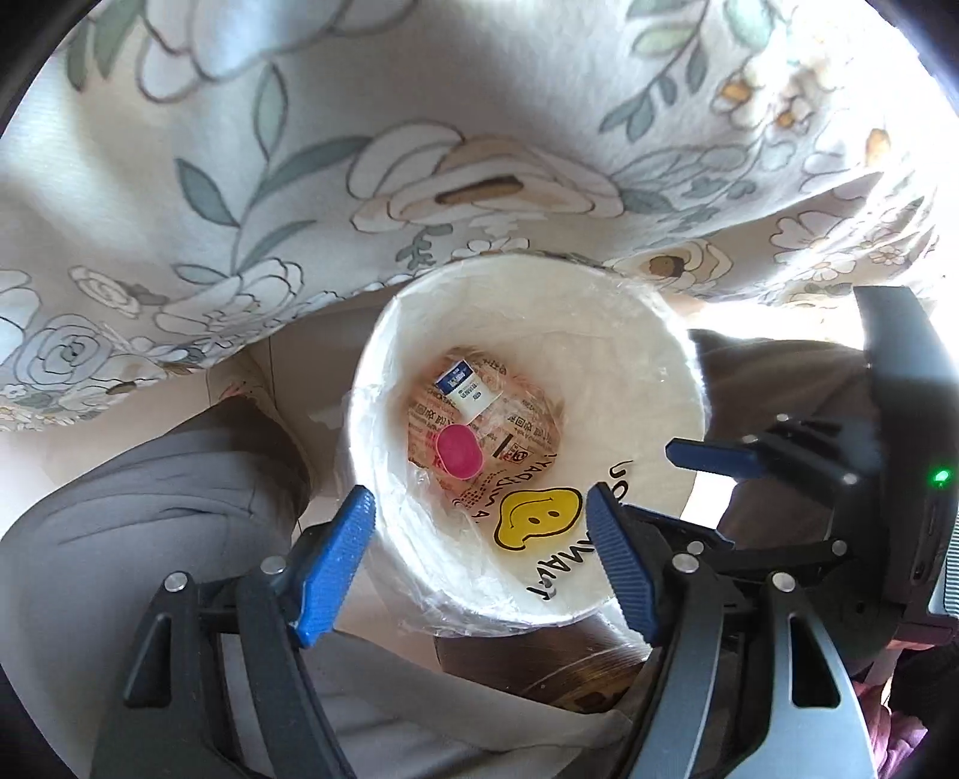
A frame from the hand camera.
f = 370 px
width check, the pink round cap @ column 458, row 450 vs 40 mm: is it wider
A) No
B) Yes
B) Yes
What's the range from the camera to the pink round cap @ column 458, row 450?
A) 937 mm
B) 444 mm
B) 444 mm
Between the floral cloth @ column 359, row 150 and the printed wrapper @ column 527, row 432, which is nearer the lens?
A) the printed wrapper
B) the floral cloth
B) the floral cloth
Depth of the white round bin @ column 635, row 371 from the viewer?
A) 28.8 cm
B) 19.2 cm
A) 28.8 cm
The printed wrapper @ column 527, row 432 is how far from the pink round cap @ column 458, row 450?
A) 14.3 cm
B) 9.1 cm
B) 9.1 cm
